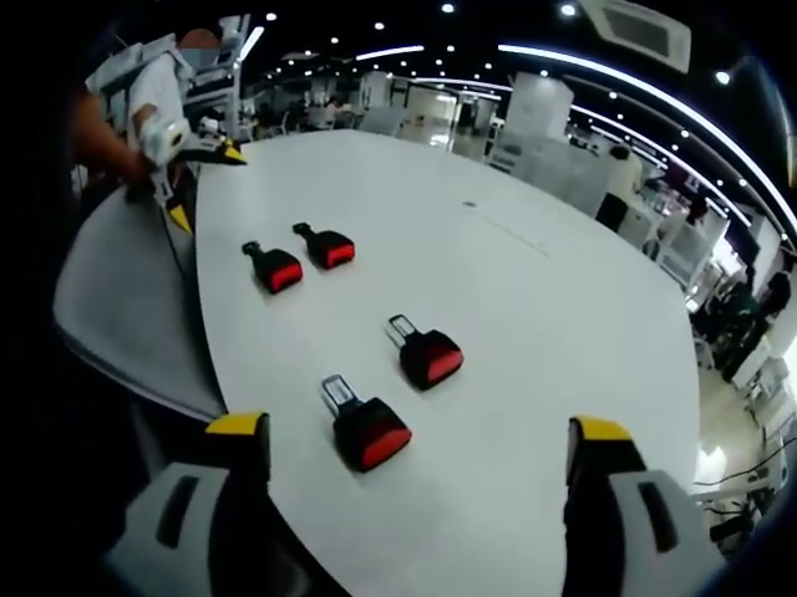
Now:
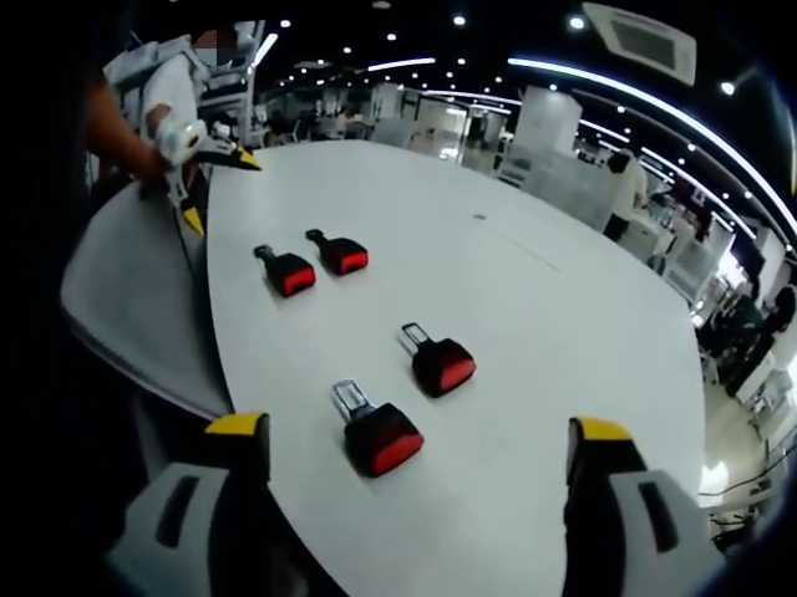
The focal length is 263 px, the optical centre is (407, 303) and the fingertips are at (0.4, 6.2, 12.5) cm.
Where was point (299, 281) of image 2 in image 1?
[286, 277]
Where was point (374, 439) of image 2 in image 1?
[362, 433]
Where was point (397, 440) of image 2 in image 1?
[385, 435]
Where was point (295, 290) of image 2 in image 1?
[283, 286]
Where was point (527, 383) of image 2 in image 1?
[517, 373]
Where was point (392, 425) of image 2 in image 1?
[380, 420]
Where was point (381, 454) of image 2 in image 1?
[370, 449]
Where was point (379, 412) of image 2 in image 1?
[366, 406]
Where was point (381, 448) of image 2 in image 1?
[370, 442]
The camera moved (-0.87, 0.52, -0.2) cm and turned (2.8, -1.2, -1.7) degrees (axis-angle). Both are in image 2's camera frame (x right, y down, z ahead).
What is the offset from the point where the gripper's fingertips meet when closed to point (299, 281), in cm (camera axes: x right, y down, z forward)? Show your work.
Match in image 1: (286, 277)
Lens distortion: small
With the camera's turn undone = (286, 277) rotated by (-2.8, 1.2, 1.7) degrees = (294, 287)
Shift in y = 287 − 281 = 6 px, too small to triangulate
Estimated depth ≈ 30.9 cm
Right of the camera ≈ -13.5 cm
Down from the camera ≈ -2.8 cm
From the fingertips = (right, down, depth) − fingertips = (-13.5, -2.8, 30.9) − (0.4, 6.2, 12.5) = (-13.9, -9.0, 18.4) cm
Between the fingers? no
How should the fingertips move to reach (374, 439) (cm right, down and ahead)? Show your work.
Match in image 1: (362, 433)
Lens distortion: too large to triangulate
Estimated depth ≈ 17.3 cm
Right of the camera ≈ -2.4 cm
Down from the camera ≈ 9.9 cm
From the fingertips = (right, down, depth) − fingertips = (-2.4, 9.9, 17.3) − (0.4, 6.2, 12.5) = (-2.8, 3.7, 4.8) cm
Between the fingers? no
